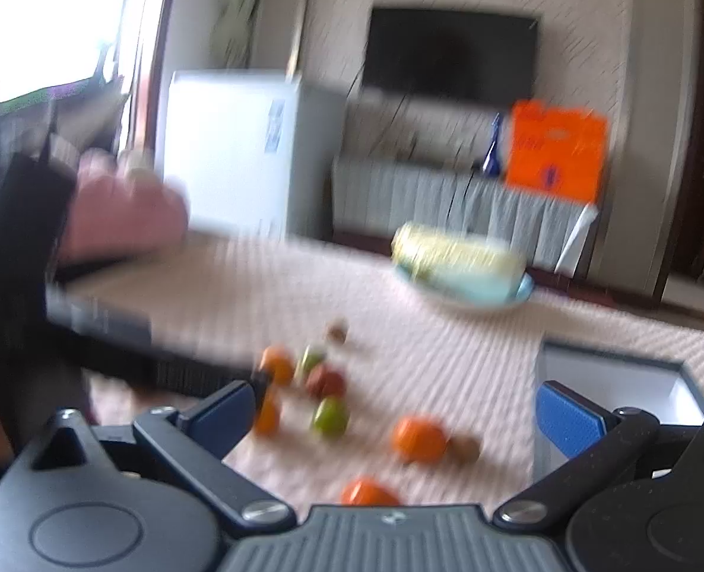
Between the point at x=333, y=432 and the point at x=599, y=343, the lens is nearest to the point at x=333, y=432.
The difference in camera distance, the point at x=692, y=233 minus the point at x=561, y=59, is 0.86 meters.
The camera sees the point at x=159, y=423 at a depth of 0.08 meters.
In this image, the depth of the point at x=353, y=105 is roughly 2.34 meters.
The depth of the point at x=128, y=115 is 2.18 meters.
Measured in 3D, the distance from the point at x=333, y=432 to the point at x=692, y=233 is 3.61 meters.
As the crow flies, the point at x=353, y=105 to the point at x=159, y=423 is 2.49 meters.
The vector from the point at x=599, y=343 to the point at x=561, y=59 has a length of 1.94 meters.
